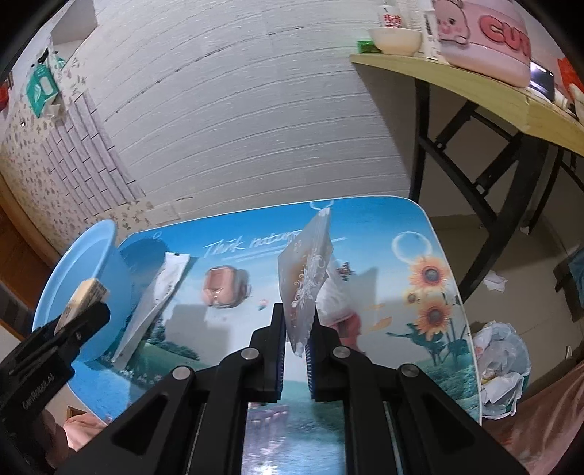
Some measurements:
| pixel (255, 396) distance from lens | 62 millimetres |
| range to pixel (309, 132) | 633 millimetres |
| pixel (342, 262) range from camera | 242 millimetres |
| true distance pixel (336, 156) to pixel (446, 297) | 630 millimetres |
